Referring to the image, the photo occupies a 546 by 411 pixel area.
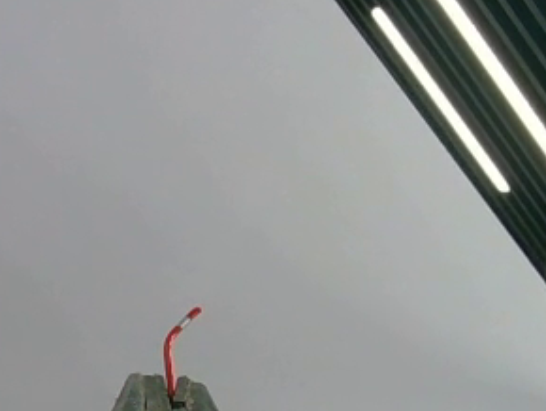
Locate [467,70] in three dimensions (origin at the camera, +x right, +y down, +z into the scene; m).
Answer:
(0.874, -0.599, 3.589)

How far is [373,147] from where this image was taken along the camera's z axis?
0.789 m

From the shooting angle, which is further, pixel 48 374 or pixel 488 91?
pixel 488 91

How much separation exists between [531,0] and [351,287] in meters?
2.336

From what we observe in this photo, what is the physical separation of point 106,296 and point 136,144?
0.160 m

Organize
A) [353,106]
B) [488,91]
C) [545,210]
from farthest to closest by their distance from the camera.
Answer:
[545,210], [488,91], [353,106]

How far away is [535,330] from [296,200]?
0.297 metres

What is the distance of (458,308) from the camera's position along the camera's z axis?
0.807 metres

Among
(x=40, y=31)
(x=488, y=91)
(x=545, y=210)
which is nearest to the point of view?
(x=40, y=31)

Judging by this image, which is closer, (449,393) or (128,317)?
(128,317)

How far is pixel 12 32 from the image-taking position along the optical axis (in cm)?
73.0

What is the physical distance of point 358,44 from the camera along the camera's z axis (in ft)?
2.571

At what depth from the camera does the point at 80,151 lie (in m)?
0.744

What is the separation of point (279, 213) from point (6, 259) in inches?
11.25

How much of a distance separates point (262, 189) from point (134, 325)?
0.194m

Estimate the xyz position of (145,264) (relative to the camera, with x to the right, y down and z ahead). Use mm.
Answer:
(-132, 62, 757)

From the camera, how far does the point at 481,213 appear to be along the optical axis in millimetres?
809

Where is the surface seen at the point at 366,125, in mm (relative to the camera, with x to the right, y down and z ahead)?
(93, -79, 787)

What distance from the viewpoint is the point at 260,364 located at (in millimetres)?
779

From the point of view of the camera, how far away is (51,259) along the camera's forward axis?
0.743 m

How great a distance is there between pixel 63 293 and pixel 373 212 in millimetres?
334

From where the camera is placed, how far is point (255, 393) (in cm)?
77.9

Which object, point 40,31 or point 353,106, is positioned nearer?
point 40,31
